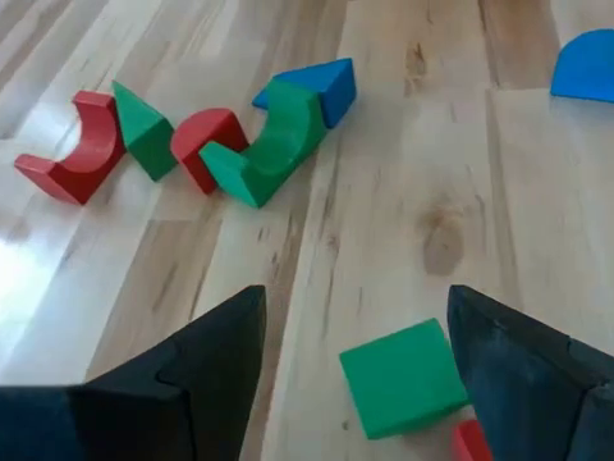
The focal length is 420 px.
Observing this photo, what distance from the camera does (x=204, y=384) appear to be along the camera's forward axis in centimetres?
6.4

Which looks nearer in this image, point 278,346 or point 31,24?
point 278,346

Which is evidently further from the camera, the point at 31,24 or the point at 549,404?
the point at 31,24

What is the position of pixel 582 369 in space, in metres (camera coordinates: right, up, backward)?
(0.043, -0.022, -0.062)

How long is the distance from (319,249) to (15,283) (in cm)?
16.2

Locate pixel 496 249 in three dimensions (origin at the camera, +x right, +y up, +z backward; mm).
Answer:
(82, -8, -175)

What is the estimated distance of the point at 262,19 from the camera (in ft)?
1.01

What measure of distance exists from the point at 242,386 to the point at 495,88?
0.695ft

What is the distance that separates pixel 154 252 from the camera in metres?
0.21

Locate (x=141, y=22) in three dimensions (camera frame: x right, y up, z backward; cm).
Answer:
(-13.4, 16.9, -34.2)

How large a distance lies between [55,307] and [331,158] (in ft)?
0.52

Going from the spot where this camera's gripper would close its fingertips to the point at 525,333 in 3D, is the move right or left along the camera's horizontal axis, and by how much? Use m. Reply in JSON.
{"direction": "right", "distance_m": 0.026}

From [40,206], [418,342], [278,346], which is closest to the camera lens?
[418,342]

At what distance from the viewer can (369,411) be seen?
13.3 centimetres

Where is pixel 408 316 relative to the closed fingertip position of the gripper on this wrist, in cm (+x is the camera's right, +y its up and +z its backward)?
(2.7, -1.5, -5.9)

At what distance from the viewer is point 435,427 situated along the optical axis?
0.14 meters

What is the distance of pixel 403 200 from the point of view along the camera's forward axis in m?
0.20

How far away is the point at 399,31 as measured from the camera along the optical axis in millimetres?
267

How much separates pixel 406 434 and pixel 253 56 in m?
0.25

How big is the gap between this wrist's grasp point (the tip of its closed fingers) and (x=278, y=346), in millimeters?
75

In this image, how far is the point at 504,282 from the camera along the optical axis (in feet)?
0.55

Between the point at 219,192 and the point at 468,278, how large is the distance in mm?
133

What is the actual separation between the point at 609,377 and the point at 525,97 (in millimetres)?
194

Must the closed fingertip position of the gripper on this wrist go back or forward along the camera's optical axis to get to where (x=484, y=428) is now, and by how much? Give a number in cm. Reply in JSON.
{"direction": "back", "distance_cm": 2.2}

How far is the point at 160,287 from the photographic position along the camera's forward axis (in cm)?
20.1

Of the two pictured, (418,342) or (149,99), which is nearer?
(418,342)

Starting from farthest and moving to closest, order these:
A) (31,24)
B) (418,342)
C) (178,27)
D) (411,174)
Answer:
(31,24) → (178,27) → (411,174) → (418,342)
